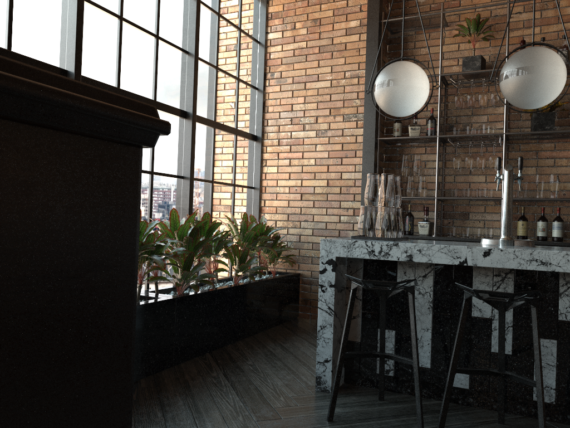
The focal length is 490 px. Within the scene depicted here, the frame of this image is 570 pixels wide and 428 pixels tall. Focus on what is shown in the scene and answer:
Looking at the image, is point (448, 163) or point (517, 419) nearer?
point (517, 419)

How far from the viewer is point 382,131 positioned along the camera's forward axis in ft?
16.6

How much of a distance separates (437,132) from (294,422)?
11.3ft

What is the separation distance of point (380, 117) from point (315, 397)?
292 centimetres

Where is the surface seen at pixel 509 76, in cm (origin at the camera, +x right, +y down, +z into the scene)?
(123, -75, 271)

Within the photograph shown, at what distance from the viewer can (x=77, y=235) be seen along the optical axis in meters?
0.59

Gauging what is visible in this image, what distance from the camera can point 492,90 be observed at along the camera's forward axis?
472cm

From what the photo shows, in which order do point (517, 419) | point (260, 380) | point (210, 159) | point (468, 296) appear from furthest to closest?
point (210, 159), point (260, 380), point (517, 419), point (468, 296)

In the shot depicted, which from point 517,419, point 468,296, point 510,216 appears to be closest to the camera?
point 468,296

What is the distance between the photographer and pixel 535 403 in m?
2.61

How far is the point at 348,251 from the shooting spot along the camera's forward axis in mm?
2851

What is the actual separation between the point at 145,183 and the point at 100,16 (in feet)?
3.97

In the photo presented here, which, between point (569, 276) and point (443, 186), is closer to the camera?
point (569, 276)

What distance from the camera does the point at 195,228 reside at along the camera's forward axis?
3.60m

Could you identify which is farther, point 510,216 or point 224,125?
point 224,125

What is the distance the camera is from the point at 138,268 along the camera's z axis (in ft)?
10.5

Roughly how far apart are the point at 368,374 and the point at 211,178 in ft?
7.88

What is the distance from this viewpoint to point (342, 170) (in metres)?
4.93

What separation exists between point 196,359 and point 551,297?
2.28 metres

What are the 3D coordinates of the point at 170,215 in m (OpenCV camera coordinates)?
(-0.83, 0.01, 3.60)

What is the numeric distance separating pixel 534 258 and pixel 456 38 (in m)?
3.15

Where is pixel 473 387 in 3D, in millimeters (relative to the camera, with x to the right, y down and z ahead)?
(1044, 958, 2728)

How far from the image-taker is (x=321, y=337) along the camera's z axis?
291cm
